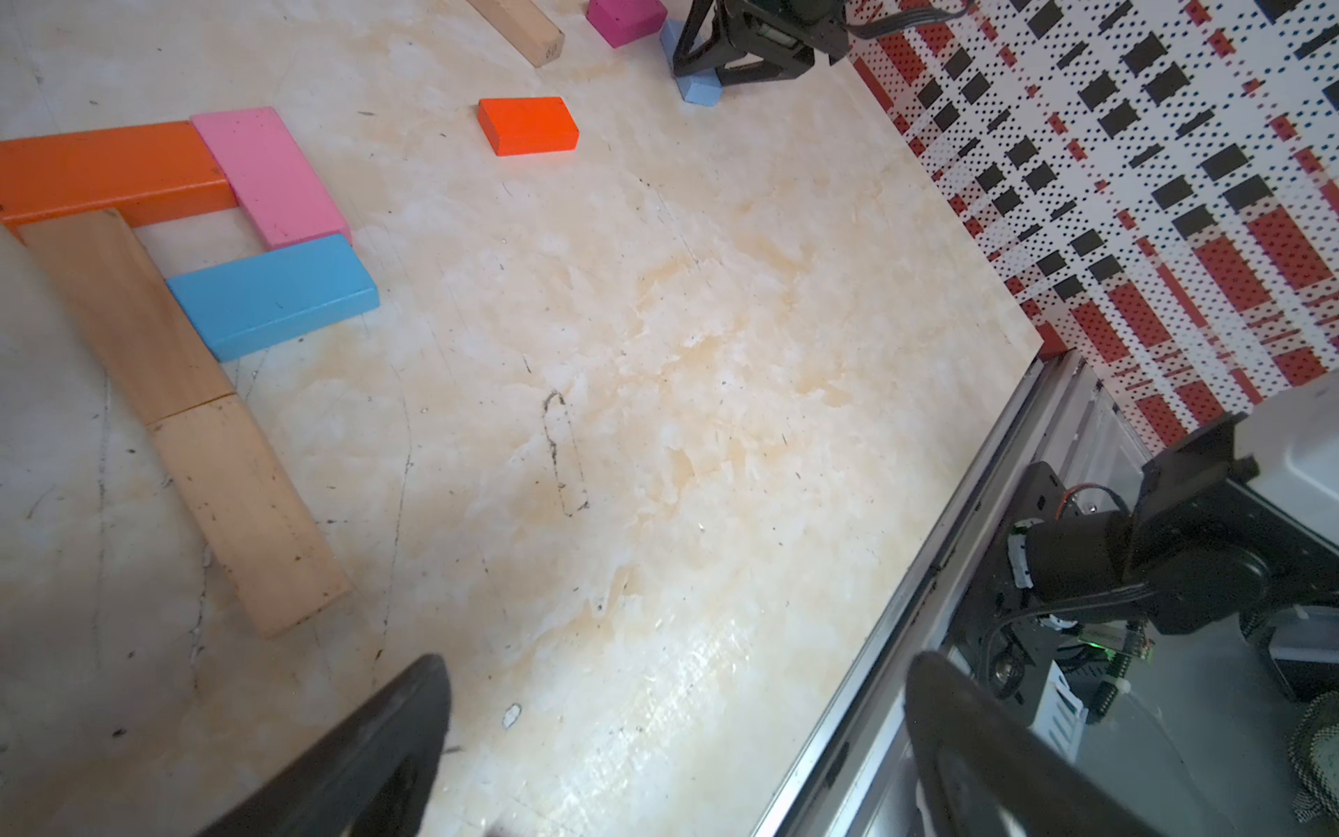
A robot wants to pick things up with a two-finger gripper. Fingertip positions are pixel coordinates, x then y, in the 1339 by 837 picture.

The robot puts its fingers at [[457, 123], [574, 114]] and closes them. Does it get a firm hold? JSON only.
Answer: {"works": true}

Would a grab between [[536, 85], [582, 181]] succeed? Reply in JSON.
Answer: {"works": true}

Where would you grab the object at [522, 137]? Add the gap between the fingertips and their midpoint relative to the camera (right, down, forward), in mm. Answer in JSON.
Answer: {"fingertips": [[516, 84], [543, 185]], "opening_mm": 69, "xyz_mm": [-86, -152, 273]}

